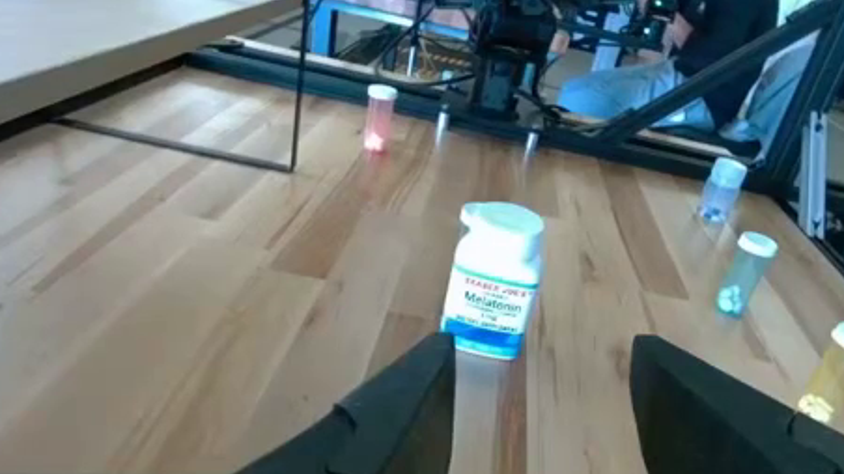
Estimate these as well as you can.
Checking the white labelled bottle against the table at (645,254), the farther from the camera turns out to be the table.
Measured across, the white labelled bottle comes to 5.0 centimetres.
The length of the white labelled bottle is about 9.0 centimetres.
